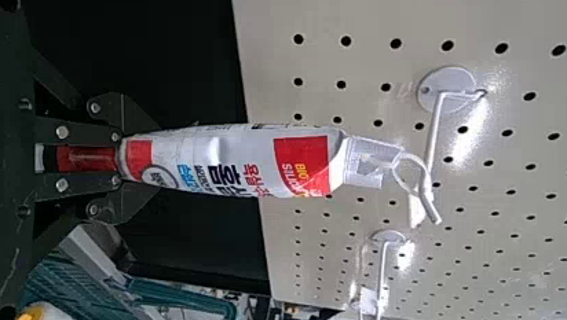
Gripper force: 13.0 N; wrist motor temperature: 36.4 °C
What's the depth of the tube at 234,161 in this frame? In inches, please. Round it. Digits only.
4
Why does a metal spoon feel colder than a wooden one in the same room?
Metal conducts heat away from your hand faster than wood does.
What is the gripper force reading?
The gripper force is 13.0 N.
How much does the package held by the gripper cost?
I can't tell its price from the photo.
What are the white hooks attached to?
The pegboard
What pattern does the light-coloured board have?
It has rows of small dark round holes.
how far away is point 383,84 from the camera in this shot
In inches, please. Round it. Digits only.
8
Please estimate how far point 538,224 lies from the white hook at 434,136. In inches, please. Round it. Digits only.
7
